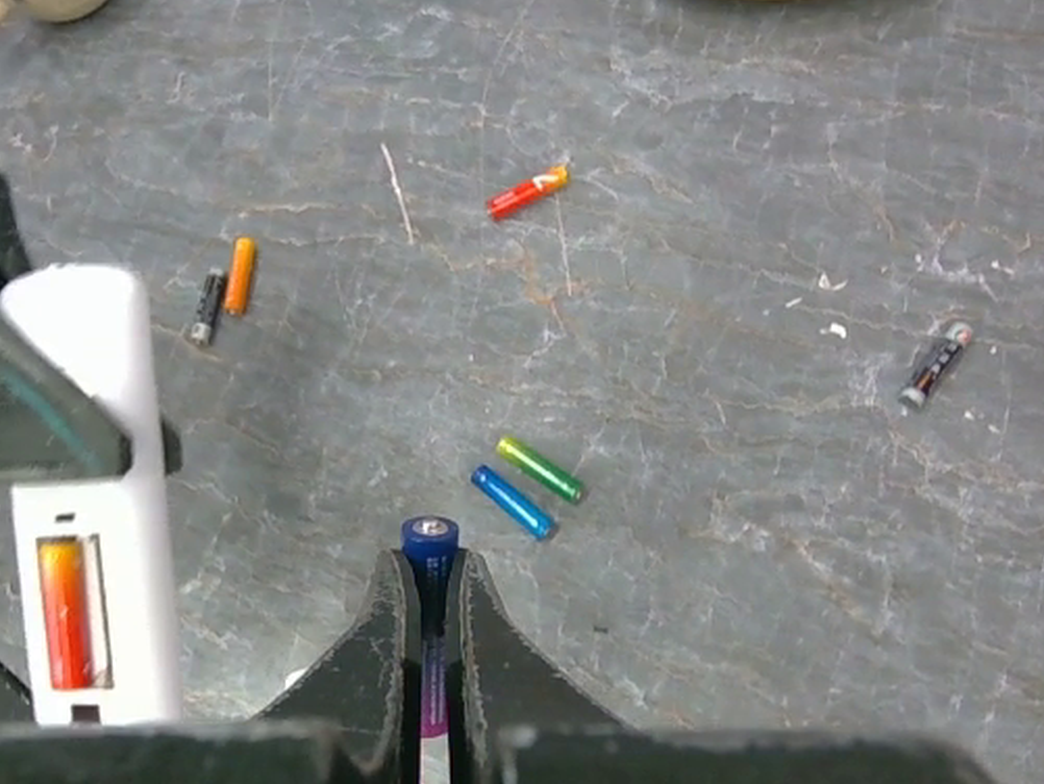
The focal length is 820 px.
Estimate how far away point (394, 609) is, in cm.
11.4
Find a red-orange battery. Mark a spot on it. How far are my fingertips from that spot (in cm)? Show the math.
Where the fingertips would meet: at (434, 572), depth ≈ 14.9 cm
Red-orange battery: at (544, 184), depth ≈ 40.9 cm
Ahead = object depth - fingertip depth = 40.9 - 14.9 = 26.0 cm
Right of the fingertips ≈ 5.2 cm
Down from the fingertips ≈ -16.3 cm
Distance = √(ahead² + right² + down²) = √(26.0² + 5.2² + (-16.3)²) = 31.1 cm
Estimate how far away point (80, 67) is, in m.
0.52
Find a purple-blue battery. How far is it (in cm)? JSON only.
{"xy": [430, 539], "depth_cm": 14.1}
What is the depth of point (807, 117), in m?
0.40
